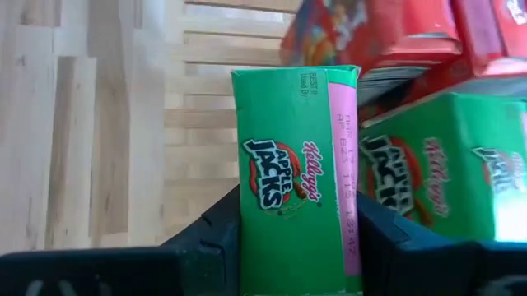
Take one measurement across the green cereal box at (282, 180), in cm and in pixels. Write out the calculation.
Actual span ≈ 3.4 cm
Opposite edges: (239, 181), (355, 180)
Span in pixels = √((355 − 239)² + (181 − 180)²) = 116 px
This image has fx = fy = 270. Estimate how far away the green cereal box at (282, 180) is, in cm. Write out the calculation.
Distance from the camera = focal length × actual span ÷ span in pixels = 270 × 3.4 ÷ 116 = 7.9 cm
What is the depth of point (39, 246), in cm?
30.6
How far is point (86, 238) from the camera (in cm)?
31.9
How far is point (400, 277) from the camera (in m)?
0.06
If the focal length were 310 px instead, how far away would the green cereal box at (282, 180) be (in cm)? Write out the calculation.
Distance from the camera = focal length × actual span ÷ span in pixels = 310 × 3.4 ÷ 116 = 9.1 cm
